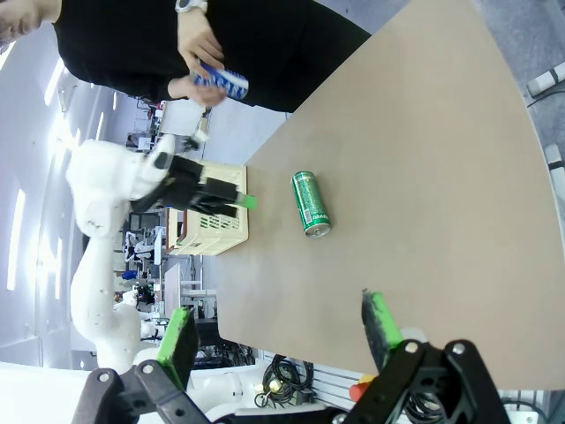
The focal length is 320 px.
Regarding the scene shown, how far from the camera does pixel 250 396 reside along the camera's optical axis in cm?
84.9

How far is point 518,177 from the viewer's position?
309 millimetres

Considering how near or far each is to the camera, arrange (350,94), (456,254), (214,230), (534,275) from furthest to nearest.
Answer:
(214,230) → (350,94) → (456,254) → (534,275)

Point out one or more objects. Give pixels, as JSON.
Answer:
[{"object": "blue-and-white can", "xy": [222, 82]}]

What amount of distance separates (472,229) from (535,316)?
15.1 cm

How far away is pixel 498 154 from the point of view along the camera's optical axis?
340mm

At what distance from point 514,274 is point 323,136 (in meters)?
0.460

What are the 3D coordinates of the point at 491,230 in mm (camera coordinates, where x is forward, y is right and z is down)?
(348, 272, 11)

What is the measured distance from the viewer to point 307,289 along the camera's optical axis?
68.1 centimetres

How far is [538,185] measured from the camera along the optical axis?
0.922 ft

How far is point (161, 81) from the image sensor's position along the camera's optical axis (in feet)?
2.428

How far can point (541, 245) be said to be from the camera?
273mm

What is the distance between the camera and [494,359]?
312 mm

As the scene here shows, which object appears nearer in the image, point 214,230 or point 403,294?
point 403,294

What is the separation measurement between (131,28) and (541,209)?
80.6cm

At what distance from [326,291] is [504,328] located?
36.4cm

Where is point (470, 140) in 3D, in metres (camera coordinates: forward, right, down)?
(0.386, 0.271, -0.114)

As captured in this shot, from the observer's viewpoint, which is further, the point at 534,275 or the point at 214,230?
the point at 214,230
